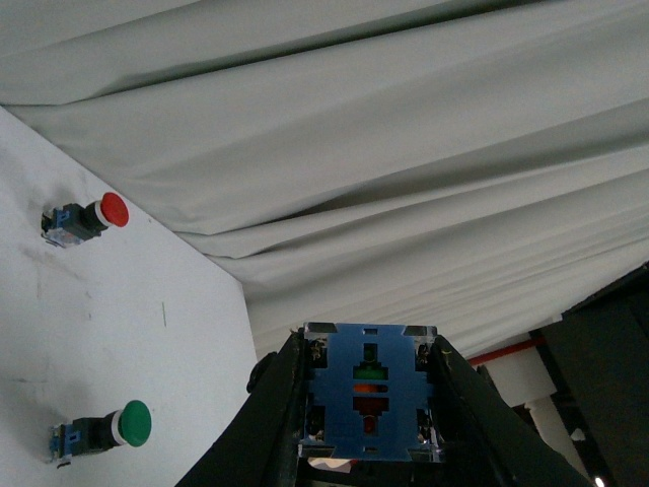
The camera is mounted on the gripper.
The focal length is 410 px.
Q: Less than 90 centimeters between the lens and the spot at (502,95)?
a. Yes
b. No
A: a
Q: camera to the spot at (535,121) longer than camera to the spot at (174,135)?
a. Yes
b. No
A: a
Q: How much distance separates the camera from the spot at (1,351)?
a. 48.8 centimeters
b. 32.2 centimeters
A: b
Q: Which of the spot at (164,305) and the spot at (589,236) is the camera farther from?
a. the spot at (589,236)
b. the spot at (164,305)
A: a
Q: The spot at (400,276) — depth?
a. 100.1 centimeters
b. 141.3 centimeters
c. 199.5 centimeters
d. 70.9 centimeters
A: a
